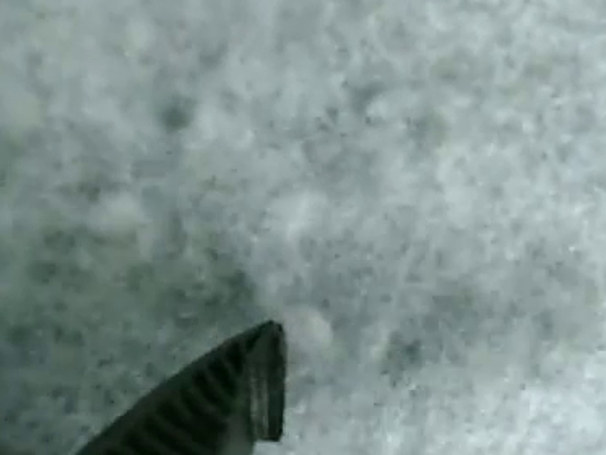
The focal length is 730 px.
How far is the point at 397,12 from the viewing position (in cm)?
12.6

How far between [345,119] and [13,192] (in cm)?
5.5

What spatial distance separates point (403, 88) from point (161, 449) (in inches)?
2.78

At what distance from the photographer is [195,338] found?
0.408 ft

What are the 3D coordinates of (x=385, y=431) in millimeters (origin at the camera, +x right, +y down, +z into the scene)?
(15, 36, 130)

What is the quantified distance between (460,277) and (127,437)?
6.3cm

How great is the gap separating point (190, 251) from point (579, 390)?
76mm

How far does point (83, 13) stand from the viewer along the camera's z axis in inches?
4.67

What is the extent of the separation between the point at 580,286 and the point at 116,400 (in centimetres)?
8.4

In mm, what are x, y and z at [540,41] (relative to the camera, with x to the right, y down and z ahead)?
(43, -34, 131)

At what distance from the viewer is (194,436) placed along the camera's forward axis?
3.94 inches

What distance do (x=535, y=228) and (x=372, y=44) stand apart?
0.145 ft

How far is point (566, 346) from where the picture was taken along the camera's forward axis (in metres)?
0.134

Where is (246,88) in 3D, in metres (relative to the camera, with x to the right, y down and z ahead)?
(-0.009, -0.023, 0.123)

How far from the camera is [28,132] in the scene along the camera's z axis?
0.118m

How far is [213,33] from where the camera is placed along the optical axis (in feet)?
0.399

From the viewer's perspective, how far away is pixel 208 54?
12.2cm

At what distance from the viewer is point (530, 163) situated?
13.1cm
